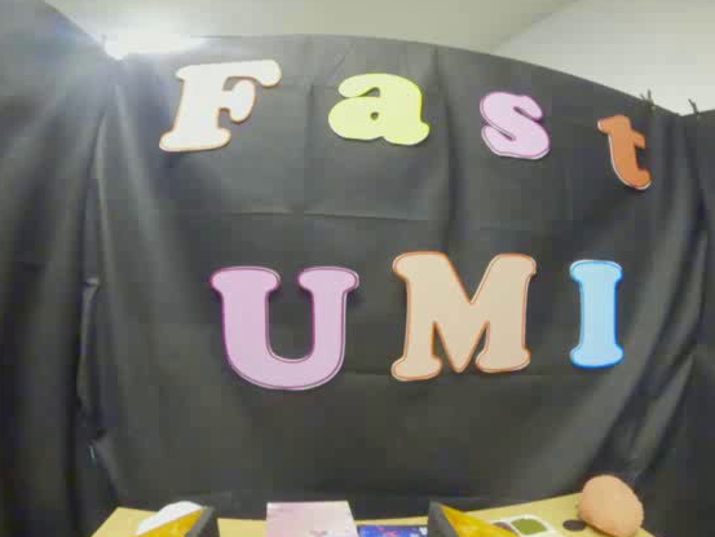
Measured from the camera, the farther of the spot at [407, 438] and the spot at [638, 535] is the spot at [407, 438].
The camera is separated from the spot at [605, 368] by 1.00 metres.
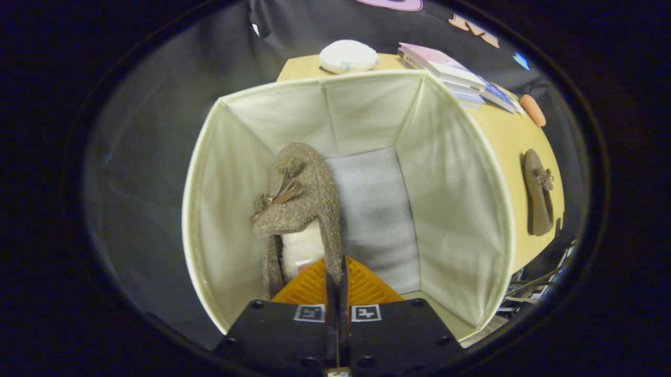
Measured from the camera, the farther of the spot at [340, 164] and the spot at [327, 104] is the spot at [340, 164].
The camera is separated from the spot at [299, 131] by 0.17 metres.
